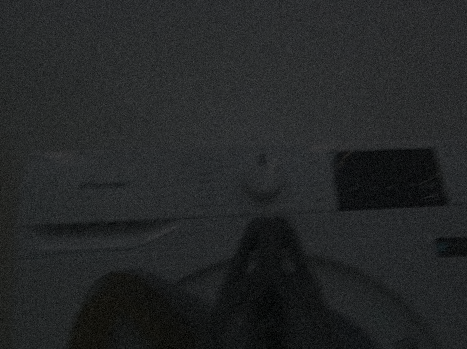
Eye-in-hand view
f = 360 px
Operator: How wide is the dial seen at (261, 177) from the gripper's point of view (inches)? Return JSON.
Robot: {"estimate_in": 2}
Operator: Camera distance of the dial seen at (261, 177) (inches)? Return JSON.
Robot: {"estimate_in": 18}
